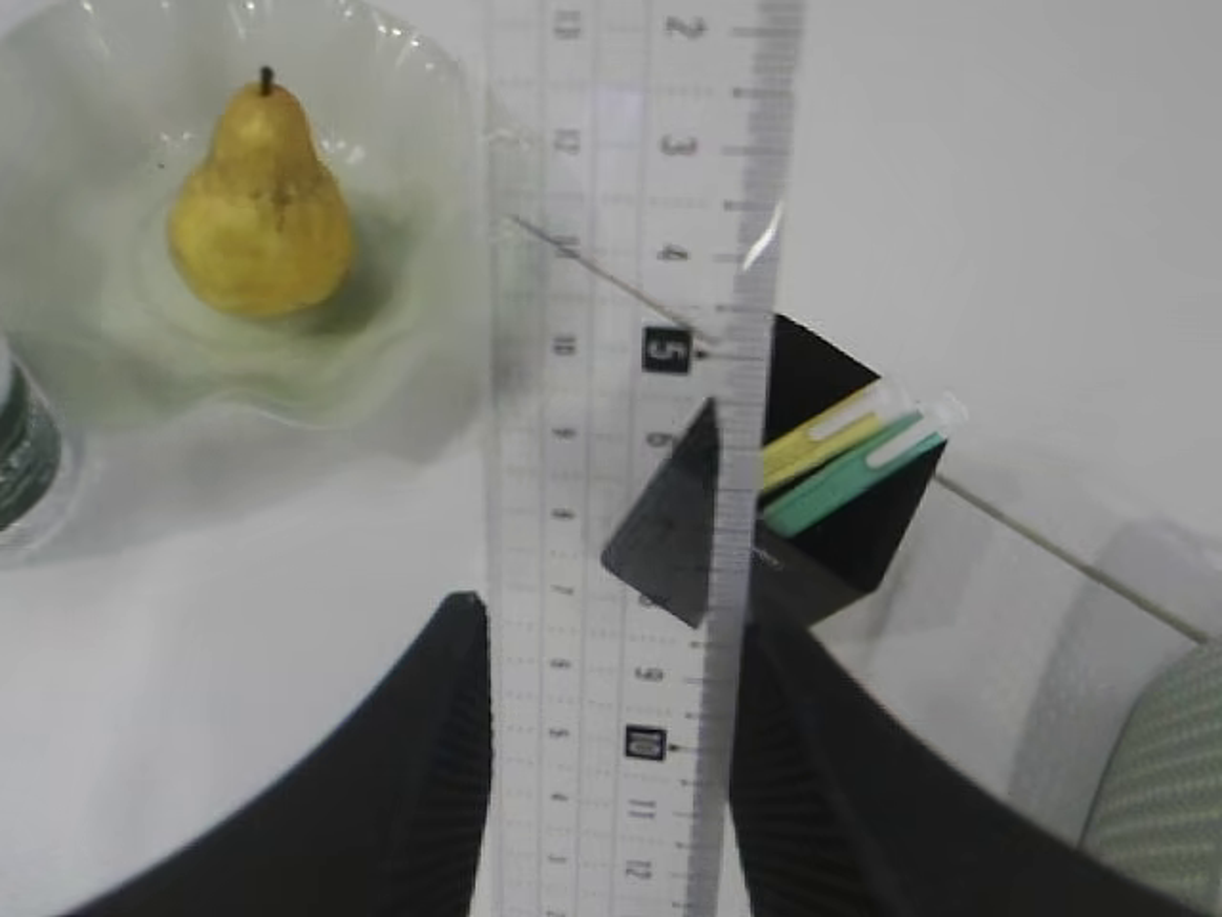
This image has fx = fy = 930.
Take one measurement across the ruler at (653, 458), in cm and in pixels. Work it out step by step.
Actual span ~ 3.0 cm
Opposite edges: (493, 458), (757, 458)
Span in pixels = 757 - 493 = 264 px
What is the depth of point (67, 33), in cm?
36.8
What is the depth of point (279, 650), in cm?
33.2
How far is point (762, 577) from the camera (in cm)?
30.4
